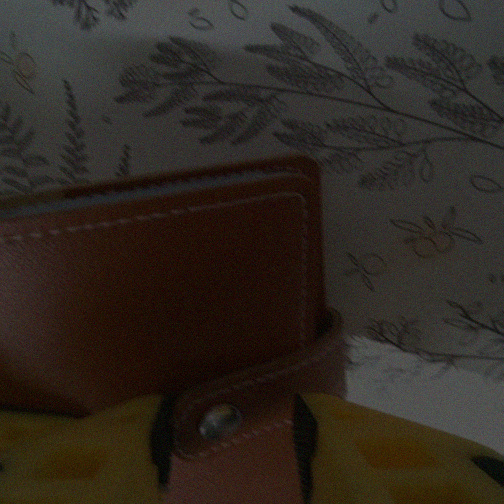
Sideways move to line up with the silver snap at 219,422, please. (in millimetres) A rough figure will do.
Should be 3 mm left.
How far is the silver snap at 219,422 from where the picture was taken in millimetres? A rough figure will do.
That's 88 mm.
